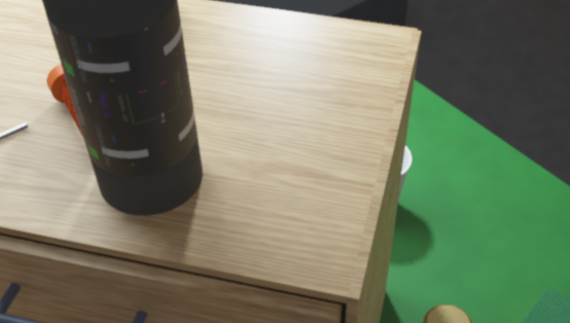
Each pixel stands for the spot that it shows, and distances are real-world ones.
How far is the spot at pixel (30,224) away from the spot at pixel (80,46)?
15.7 cm

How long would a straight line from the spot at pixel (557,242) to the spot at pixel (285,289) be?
64.8 cm

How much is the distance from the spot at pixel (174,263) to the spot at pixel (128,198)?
5.7 cm

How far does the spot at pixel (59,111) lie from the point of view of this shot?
59.1 cm

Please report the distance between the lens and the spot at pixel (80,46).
41.1 cm

